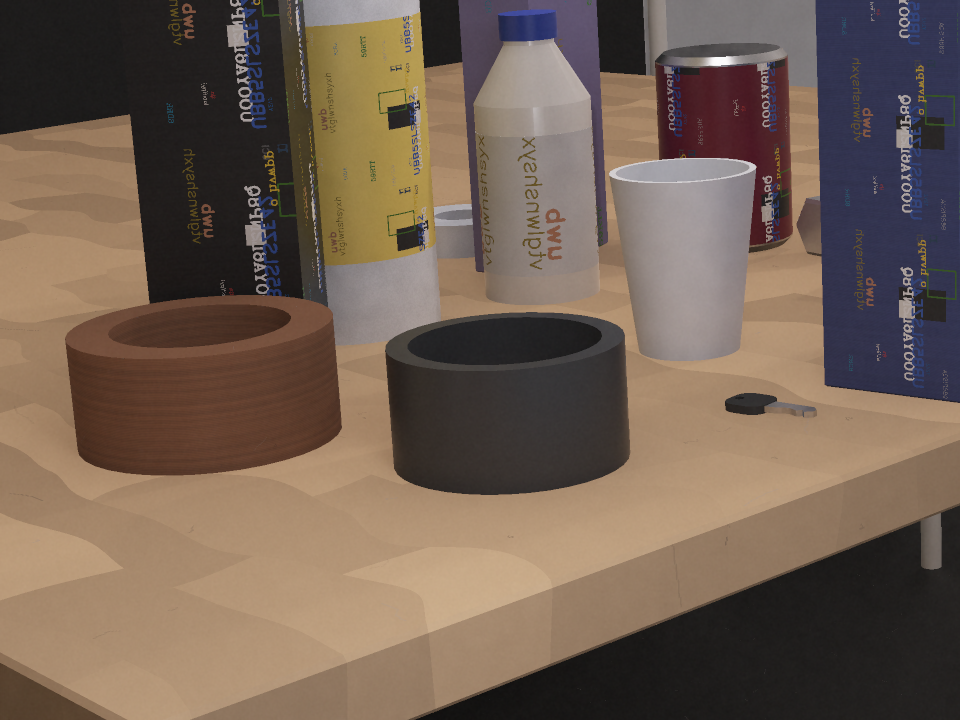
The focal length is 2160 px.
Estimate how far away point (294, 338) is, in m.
0.865
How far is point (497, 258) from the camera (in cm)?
111.5
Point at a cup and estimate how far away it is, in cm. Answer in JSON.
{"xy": [685, 252], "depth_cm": 96.2}
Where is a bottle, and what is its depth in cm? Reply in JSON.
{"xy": [536, 169], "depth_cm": 109.3}
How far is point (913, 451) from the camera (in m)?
0.829
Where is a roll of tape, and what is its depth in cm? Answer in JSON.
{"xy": [508, 404], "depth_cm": 79.8}
